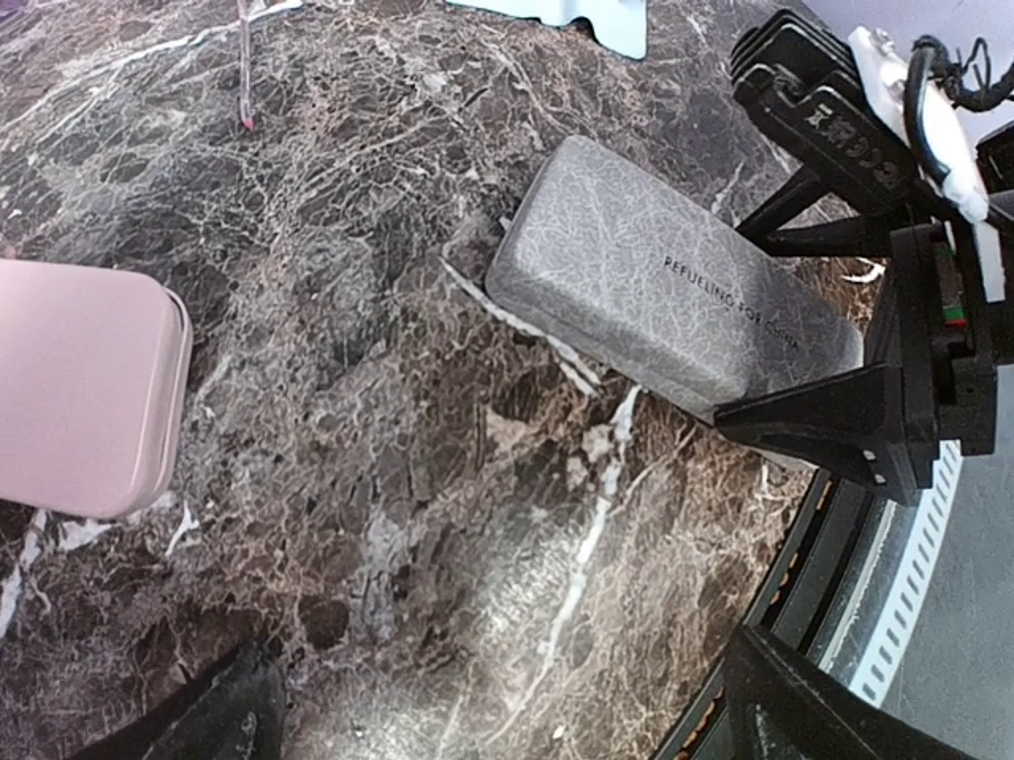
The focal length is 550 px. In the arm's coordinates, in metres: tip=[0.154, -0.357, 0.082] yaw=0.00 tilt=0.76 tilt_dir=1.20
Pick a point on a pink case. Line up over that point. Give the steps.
Pink case: pixel (97, 341)
Where the gripper would land: (431, 616)
Offset right in the image ≈ -0.101 m
Offset up in the image ≈ 0.071 m
Image right, in the arm's axes = (cos(yaw), sin(yaw)) = (cos(0.00), sin(0.00)) = (1.000, 0.000)
Image up, in the arm's axes = (-sin(yaw), cos(yaw)) = (0.000, 1.000)
Move = offset right × image right + offset up × image up = -0.101 × (1.000, 0.000) + 0.071 × (0.000, 1.000) = (-0.101, 0.071) m
Target = tip + move = (0.154, -0.357) + (-0.101, 0.071) = (0.053, -0.286) m
Distance to move = √((-0.101)² + 0.071²) = 0.123 m
Lined up before the move (within 0.02 m)? 0.123 ≥ 0.02, so no
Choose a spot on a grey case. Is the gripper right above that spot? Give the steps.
Grey case: pixel (610, 260)
Where the gripper would land: (431, 616)
Offset right in the image ≈ 0.049 m
Offset up in the image ≈ 0.110 m
Image right, in the arm's axes = (cos(yaw), sin(yaw)) = (cos(0.00), sin(0.00)) = (1.000, 0.000)
Image up, in the arm's axes = (-sin(yaw), cos(yaw)) = (0.000, 1.000)
Move = offset right × image right + offset up × image up = 0.049 × (1.000, 0.000) + 0.110 × (0.000, 1.000) = (0.049, 0.110) m
Target = tip + move = (0.154, -0.357) + (0.049, 0.110) = (0.203, -0.247) m
Distance to move = √(0.049² + 0.110²) = 0.120 m
Lined up (within 0.02 m)? 0.120 ≥ 0.02, so no
